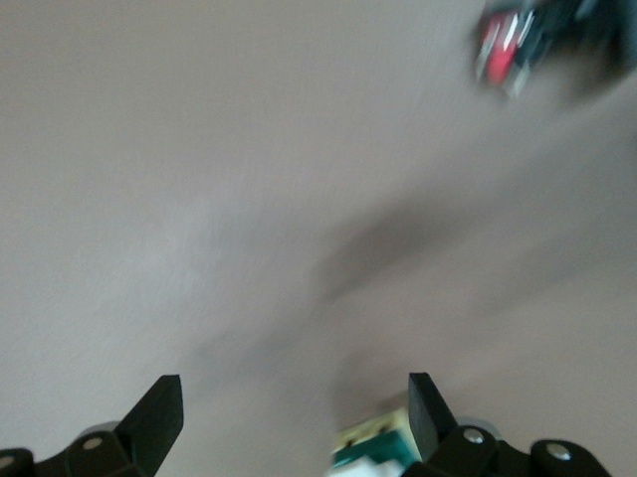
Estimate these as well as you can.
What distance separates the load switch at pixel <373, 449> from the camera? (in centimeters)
Looks like 21.0 centimeters.

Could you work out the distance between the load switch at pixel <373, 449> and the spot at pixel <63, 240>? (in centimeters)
roughly 22.4 centimeters

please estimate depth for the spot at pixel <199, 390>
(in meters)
About 0.249 meters.

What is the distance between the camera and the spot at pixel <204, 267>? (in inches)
8.9 inches or so.

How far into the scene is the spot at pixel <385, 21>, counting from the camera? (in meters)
Roughly 0.175 meters.

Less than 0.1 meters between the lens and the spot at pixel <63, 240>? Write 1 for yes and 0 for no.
0

